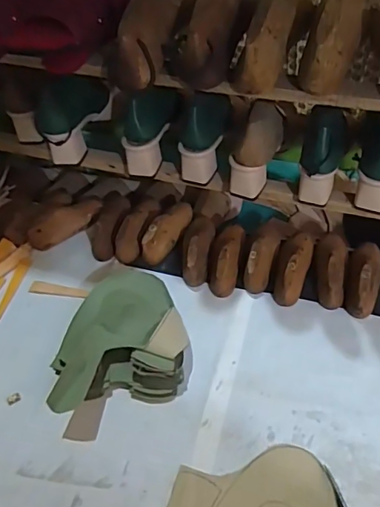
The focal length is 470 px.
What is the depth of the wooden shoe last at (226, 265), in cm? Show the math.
Endpoints: (232, 224), (218, 297)
Physical size: about 12.0 cm
Size in the image = sqrt((232 - 218)^2 + (297 - 224)^2) = 74 px
Distance from the camera = focal length * physical size / size in the image = 470 * 12.0 / 74 = 76.2 cm
